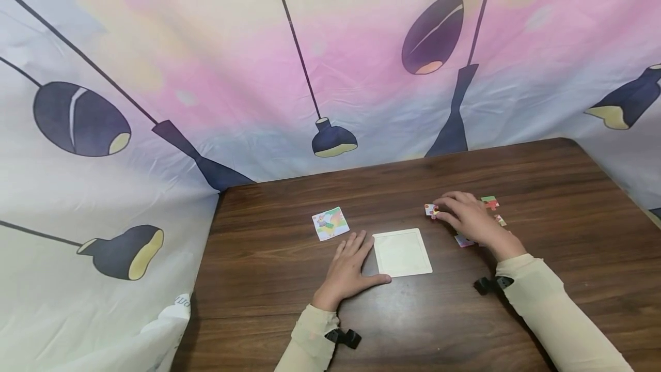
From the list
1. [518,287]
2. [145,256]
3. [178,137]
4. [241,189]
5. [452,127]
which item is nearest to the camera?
[518,287]

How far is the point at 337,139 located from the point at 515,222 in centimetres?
44.9

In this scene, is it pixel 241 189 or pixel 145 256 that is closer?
pixel 145 256

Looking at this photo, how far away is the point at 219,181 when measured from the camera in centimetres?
69.2

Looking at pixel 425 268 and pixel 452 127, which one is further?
pixel 452 127

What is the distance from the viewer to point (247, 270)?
1.885 ft

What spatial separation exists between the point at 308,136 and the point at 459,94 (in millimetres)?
337

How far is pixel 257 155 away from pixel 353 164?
0.255 meters

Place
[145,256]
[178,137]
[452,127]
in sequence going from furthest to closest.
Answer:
[452,127], [178,137], [145,256]

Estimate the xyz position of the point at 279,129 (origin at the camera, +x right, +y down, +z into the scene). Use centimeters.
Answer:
(-13.0, -13.8, 53.8)

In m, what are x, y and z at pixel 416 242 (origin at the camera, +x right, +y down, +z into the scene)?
(0.175, 0.141, 0.543)

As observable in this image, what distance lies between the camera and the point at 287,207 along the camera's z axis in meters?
0.667

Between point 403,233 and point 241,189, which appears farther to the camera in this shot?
point 241,189

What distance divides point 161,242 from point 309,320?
0.351 m

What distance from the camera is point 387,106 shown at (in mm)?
507

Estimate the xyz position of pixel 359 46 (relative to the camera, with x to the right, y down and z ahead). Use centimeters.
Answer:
(3.4, -24.8, 39.0)

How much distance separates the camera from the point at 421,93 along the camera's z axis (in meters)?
0.485

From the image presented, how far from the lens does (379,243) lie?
1.832 feet

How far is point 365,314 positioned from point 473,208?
317 millimetres

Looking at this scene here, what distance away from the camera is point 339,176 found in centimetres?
70.9

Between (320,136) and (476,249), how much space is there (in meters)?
0.441

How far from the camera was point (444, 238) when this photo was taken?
0.544m

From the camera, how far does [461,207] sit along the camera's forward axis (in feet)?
1.620
